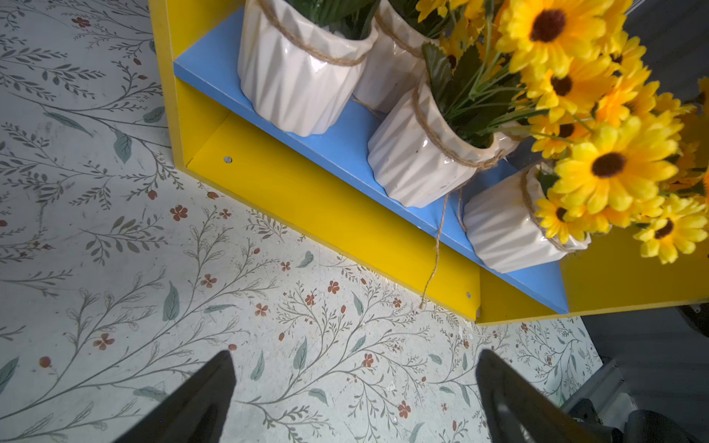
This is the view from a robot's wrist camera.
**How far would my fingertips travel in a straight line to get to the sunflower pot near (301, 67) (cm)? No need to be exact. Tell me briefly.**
The gap between the jaw tips and the sunflower pot near (301, 67) is about 16 cm.

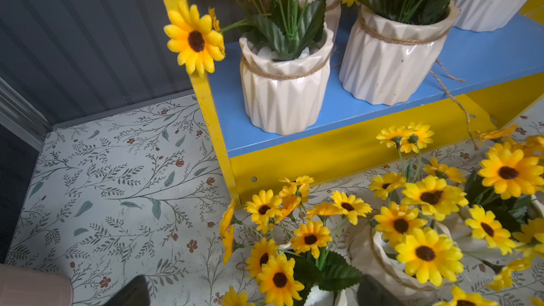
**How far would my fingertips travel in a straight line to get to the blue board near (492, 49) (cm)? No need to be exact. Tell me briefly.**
The gap between the jaw tips and the blue board near (492, 49) is about 43 cm.

